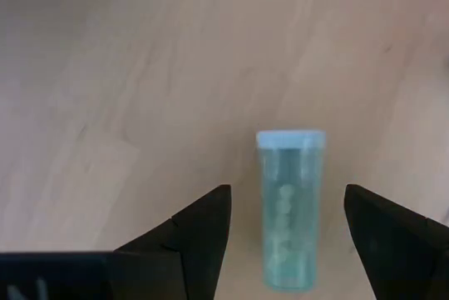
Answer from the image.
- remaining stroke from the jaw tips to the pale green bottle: 12 mm.
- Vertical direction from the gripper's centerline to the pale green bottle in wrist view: Down.
